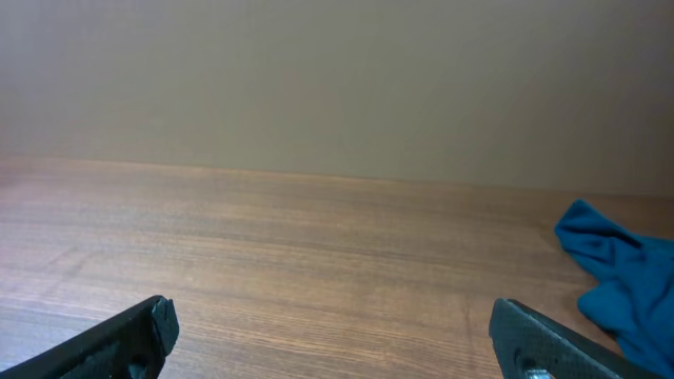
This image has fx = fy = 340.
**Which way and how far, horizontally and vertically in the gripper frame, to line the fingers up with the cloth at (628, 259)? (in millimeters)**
right: 316; down: 150

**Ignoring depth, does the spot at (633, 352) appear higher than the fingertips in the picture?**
no

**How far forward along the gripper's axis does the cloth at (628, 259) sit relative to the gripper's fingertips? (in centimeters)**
23.1

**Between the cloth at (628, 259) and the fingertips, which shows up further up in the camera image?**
the cloth at (628, 259)

